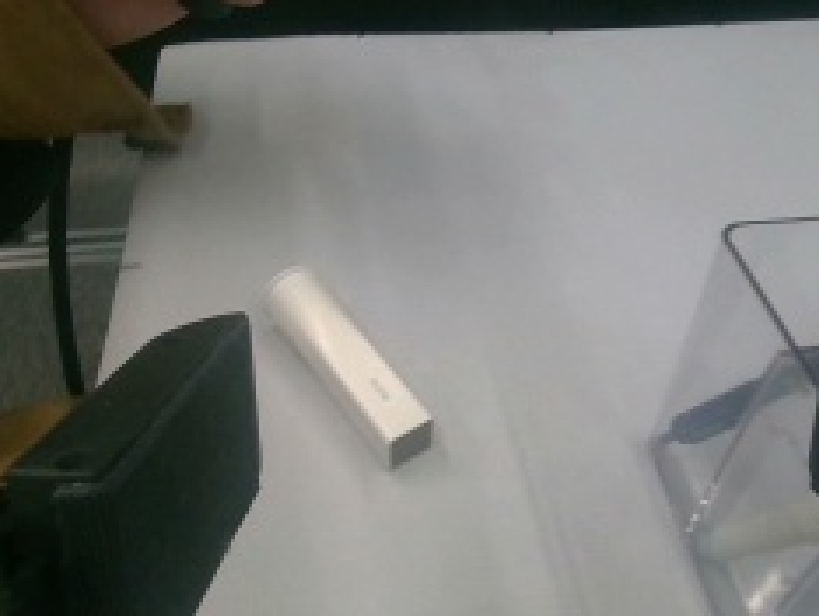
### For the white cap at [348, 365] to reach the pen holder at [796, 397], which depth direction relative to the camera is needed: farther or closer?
closer

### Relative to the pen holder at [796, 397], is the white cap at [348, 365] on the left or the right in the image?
left

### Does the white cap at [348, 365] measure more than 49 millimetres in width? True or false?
false

